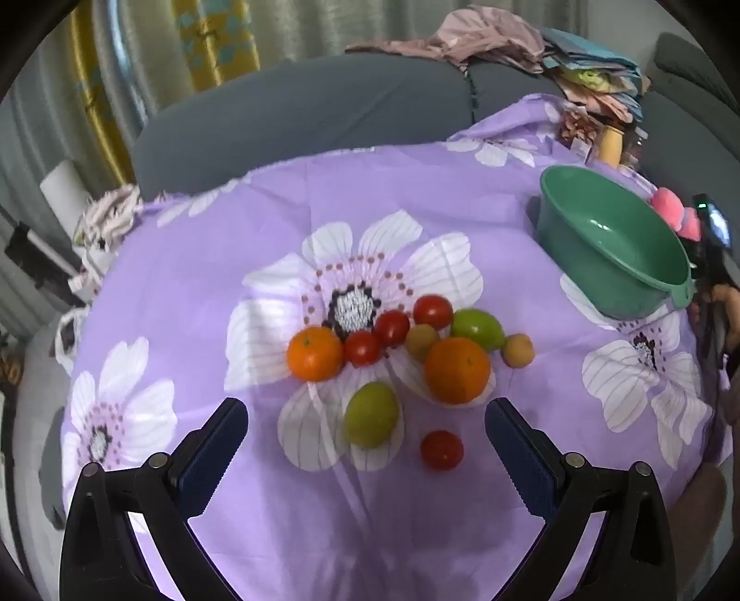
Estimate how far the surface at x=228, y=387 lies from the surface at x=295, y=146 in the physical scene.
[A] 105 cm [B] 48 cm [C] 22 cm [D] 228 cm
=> [B]
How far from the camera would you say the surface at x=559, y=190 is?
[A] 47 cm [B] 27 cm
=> [B]
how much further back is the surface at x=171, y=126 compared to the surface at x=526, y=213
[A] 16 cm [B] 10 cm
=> [B]
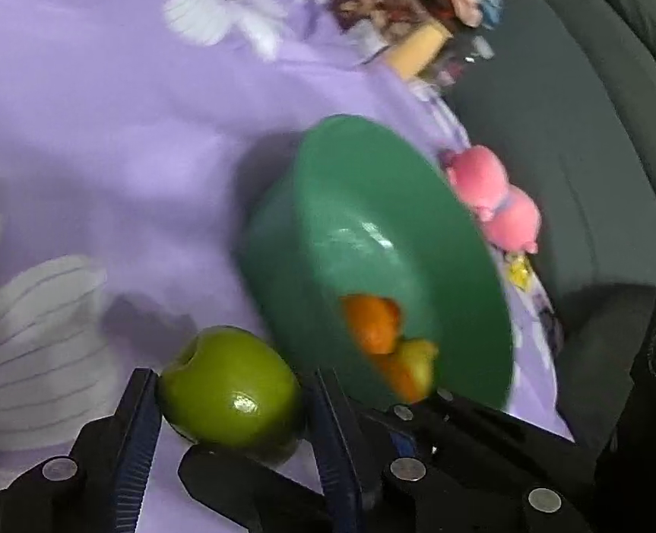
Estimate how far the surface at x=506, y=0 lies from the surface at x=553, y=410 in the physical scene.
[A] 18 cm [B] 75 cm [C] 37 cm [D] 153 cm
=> [B]
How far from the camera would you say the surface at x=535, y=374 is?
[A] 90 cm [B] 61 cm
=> [B]
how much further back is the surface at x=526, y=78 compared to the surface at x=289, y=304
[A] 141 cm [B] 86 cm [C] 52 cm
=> [C]
